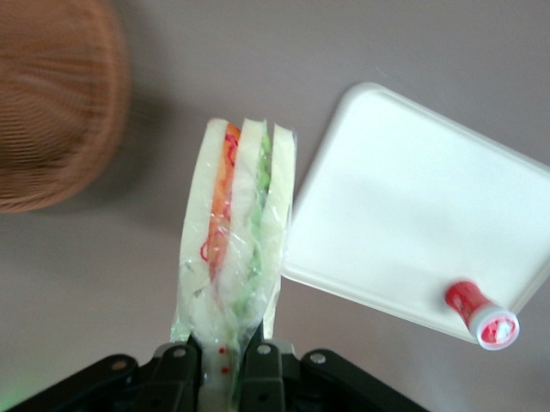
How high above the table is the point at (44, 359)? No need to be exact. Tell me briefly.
Measured up from the table, the point at (44, 359) is at 0.00 m.

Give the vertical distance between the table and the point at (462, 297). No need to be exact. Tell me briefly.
Measured up from the table, the point at (462, 297) is at 0.03 m.

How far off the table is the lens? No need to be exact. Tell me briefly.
The camera is 0.40 m above the table.

